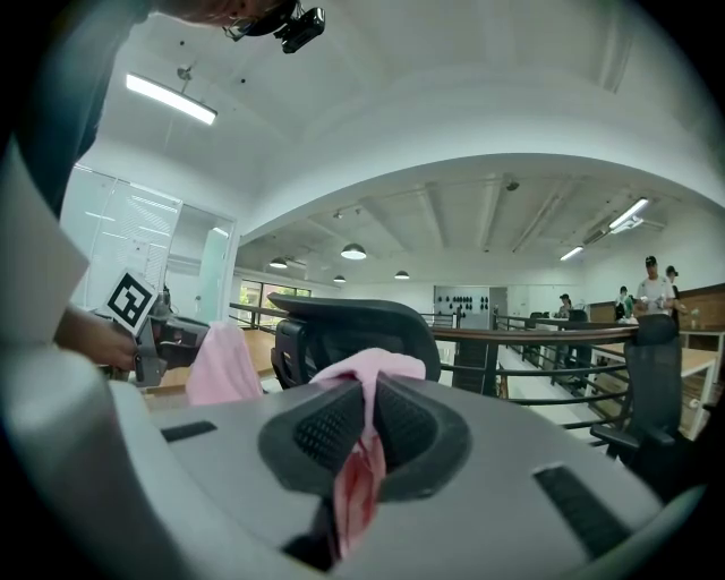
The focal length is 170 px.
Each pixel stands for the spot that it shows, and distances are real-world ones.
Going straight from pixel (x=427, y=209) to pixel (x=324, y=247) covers 4.15 meters.
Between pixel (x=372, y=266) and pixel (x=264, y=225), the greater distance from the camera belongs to pixel (x=372, y=266).
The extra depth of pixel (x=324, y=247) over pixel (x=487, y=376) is 5.72 meters.
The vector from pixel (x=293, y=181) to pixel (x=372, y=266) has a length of 5.56 meters.
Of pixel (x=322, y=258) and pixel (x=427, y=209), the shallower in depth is pixel (x=427, y=209).
